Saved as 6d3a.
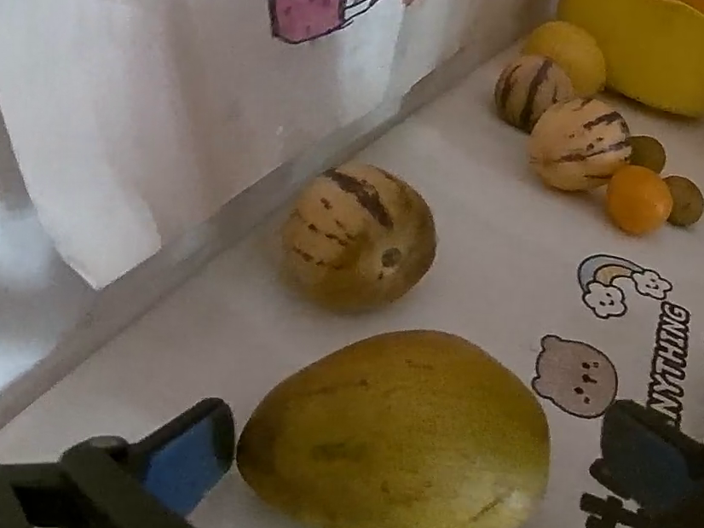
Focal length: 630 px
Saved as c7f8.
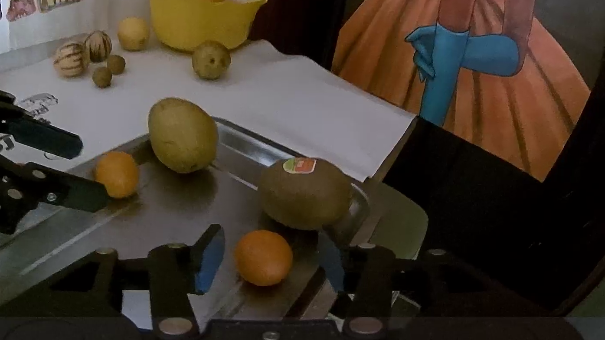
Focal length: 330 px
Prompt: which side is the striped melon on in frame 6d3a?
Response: right

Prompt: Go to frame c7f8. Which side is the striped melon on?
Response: left

